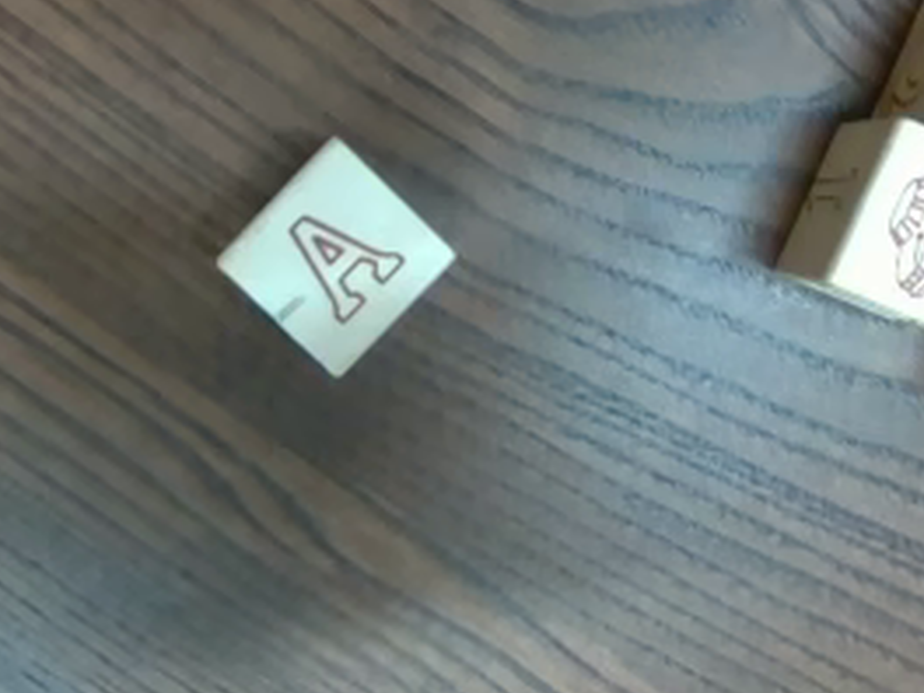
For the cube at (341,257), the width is 2.9 centimetres.
